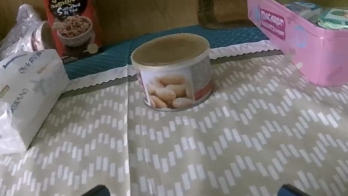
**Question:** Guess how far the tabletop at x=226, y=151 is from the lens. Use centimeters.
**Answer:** ~21.0 cm

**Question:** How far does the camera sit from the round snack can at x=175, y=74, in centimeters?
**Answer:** ~23.7 cm

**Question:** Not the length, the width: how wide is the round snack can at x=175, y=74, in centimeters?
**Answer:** ~7.2 cm

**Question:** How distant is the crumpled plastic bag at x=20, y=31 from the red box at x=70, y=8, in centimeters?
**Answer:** ~13.7 cm

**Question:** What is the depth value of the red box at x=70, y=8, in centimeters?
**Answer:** ~37.5 cm

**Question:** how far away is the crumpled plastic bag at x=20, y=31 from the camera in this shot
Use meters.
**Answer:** ~0.410 m

